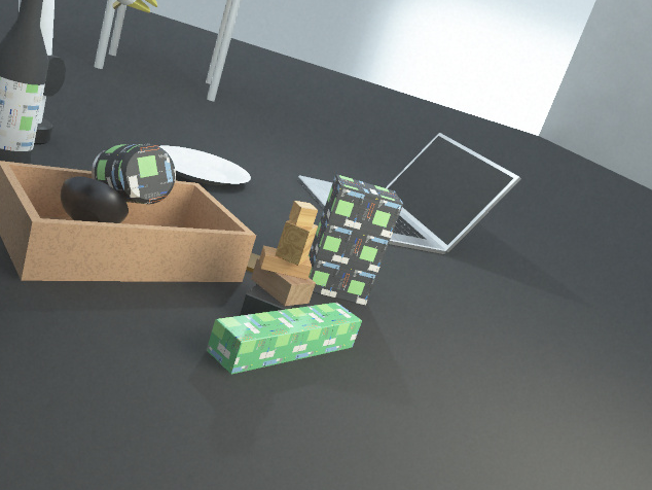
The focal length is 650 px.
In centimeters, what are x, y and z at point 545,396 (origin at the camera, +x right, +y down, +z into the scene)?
(30.8, 21.2, 91.4)

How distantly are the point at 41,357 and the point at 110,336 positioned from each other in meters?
0.085

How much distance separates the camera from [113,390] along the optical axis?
627mm

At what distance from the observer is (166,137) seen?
1.588m

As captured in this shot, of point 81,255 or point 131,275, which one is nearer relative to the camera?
point 81,255

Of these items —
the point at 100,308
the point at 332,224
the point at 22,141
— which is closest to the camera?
the point at 100,308

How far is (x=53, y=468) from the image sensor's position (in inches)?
20.26

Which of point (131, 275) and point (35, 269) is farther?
point (131, 275)

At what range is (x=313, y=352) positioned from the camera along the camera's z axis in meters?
0.807

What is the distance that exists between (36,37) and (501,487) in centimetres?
90.4

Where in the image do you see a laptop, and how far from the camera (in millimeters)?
[438, 195], 1534 millimeters

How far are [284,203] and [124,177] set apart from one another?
1.834ft

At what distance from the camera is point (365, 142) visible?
2481 millimetres

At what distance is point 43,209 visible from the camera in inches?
36.62

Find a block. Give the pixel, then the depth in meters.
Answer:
[283,265], 0.836 meters

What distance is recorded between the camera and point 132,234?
0.813 meters

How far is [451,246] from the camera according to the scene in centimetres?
140.2

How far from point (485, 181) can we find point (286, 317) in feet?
2.640

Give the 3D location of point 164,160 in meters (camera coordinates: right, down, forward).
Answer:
(-0.221, -0.116, 0.889)

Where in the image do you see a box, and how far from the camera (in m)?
(281, 336), 0.747 m

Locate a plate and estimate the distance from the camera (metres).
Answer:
[205, 167], 1.436 metres
